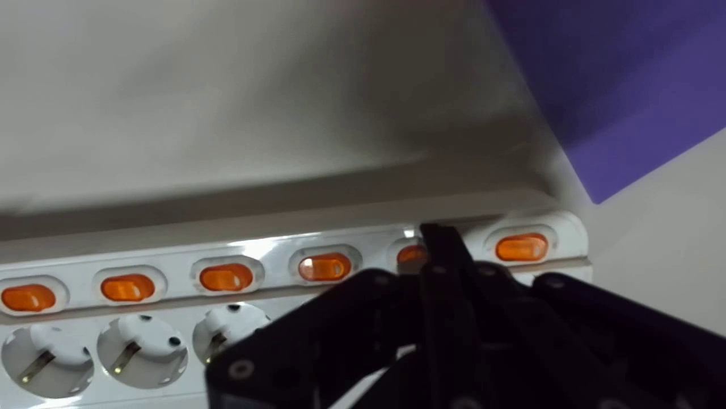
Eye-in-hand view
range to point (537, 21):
18 cm
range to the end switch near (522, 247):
18 cm
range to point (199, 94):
19 cm
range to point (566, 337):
9 cm
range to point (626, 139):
20 cm
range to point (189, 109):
19 cm
